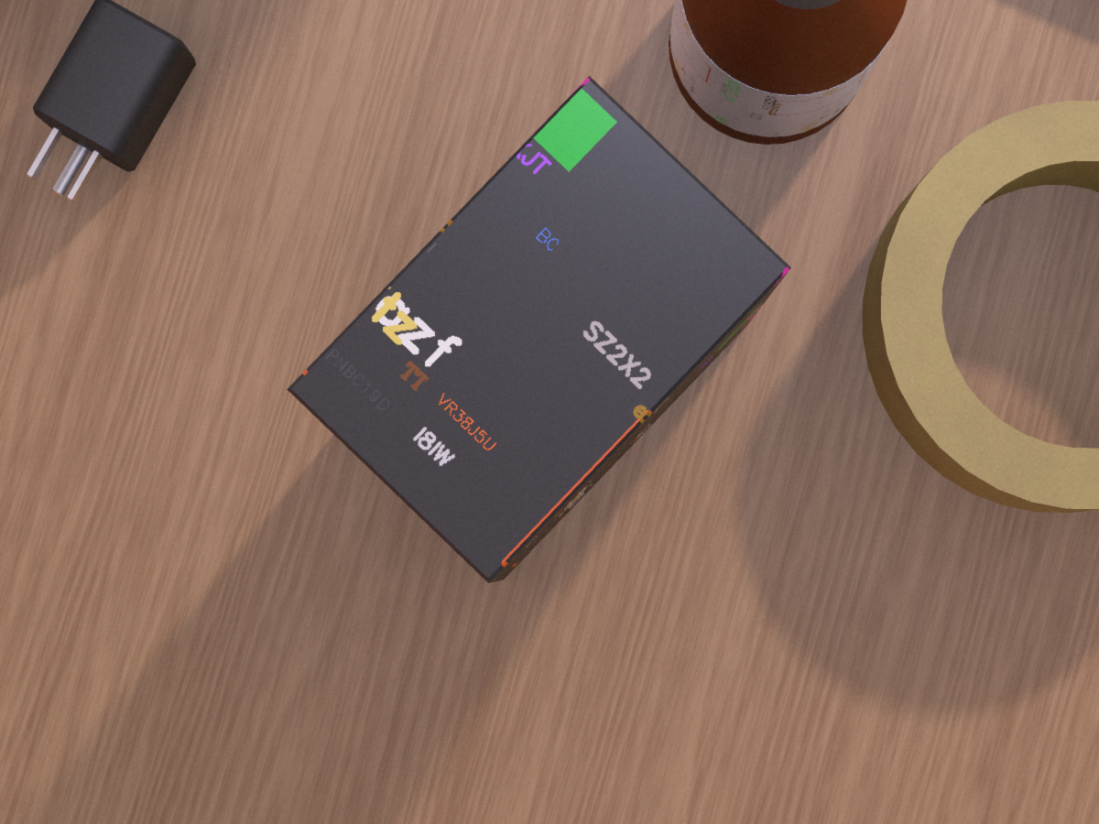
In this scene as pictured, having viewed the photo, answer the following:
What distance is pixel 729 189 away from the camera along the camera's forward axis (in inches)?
31.88

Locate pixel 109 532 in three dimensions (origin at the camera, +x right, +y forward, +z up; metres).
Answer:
(-0.123, 0.806, -0.034)

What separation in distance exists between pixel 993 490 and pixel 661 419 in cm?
9.7

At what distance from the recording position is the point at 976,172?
761mm

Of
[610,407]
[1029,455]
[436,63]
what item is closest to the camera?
[610,407]

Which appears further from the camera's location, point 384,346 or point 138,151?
point 138,151

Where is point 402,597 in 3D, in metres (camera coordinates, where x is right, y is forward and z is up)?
(-0.041, 0.804, -0.052)

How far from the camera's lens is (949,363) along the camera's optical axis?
75.9 centimetres

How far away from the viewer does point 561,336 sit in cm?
64.6

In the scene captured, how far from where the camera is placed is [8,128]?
812mm

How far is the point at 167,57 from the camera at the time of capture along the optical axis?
779mm

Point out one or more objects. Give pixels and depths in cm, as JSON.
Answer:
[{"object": "charger", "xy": [110, 93], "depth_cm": 77.8}]

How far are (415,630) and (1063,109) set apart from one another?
0.744 feet

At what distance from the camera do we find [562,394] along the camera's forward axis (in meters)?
0.65

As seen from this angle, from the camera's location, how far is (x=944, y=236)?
29.94 inches

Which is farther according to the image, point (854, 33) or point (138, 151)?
point (138, 151)

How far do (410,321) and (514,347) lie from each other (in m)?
0.02

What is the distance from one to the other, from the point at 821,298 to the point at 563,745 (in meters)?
0.14
